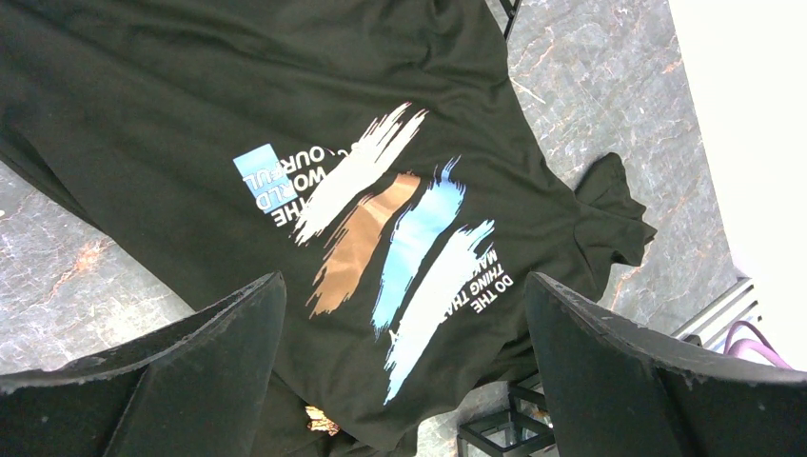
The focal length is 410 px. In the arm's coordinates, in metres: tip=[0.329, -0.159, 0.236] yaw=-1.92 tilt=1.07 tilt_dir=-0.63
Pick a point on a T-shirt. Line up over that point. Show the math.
T-shirt: pixel (289, 137)
Where the gripper would land: (289, 280)
Error right in the image ≈ -0.005 m
Error up in the image ≈ 0.121 m
Image right, in the arm's axes = (cos(yaw), sin(yaw)) = (cos(-1.92), sin(-1.92)) = (-0.342, -0.940)
Image up, in the arm's axes = (-sin(yaw), cos(yaw)) = (0.940, -0.342)
Move = error right * image right + error up * image up = -0.005 * (-0.342, -0.940) + 0.121 * (0.940, -0.342) = (0.115, -0.037) m
Target = tip + move = (0.329, -0.159) + (0.115, -0.037) = (0.444, -0.196) m
Distance to move = sqrt(0.115^2 + (-0.037)^2) = 0.121 m
Lined up before moving (within 0.02 m)? 0.121 >= 0.02, so no
